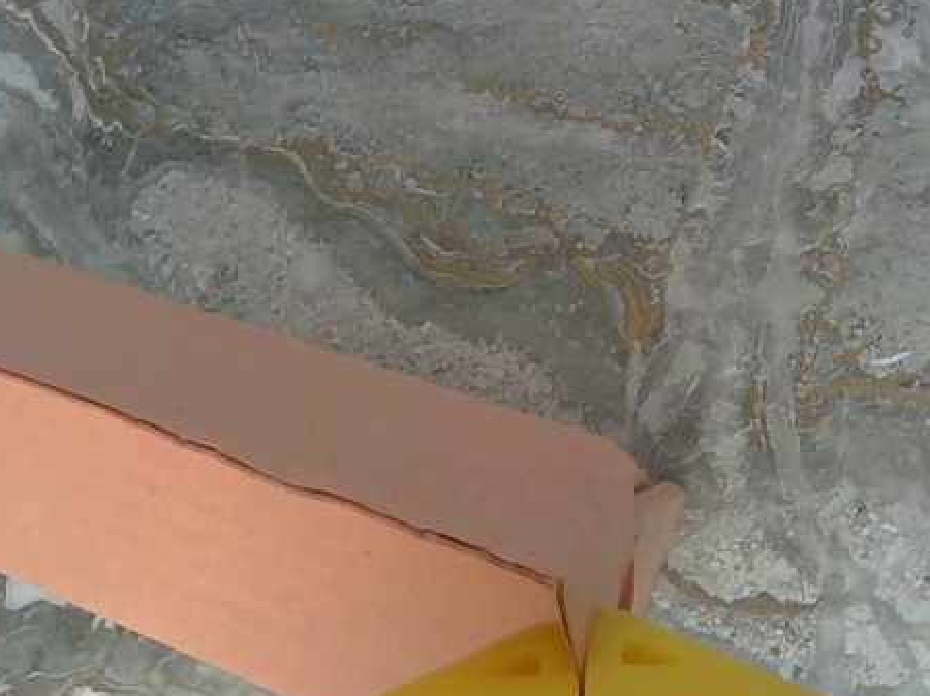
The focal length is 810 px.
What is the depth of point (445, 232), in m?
0.227
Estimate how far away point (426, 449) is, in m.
0.115
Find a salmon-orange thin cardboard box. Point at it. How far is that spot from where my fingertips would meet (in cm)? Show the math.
Where the fingertips would meet: at (580, 659), depth ≈ 9.3 cm
Salmon-orange thin cardboard box: at (327, 523), depth ≈ 10.5 cm
Forward = object depth - fingertip depth = 10.5 - 9.3 = 1.2 cm
Right of the fingertips ≈ -3.3 cm
Down from the fingertips ≈ -1.3 cm
Straight-line distance = √(forward² + right² + down²) = √(1.2² + (-3.3)² + (-1.3)²) = 3.7 cm
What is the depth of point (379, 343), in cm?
22.8
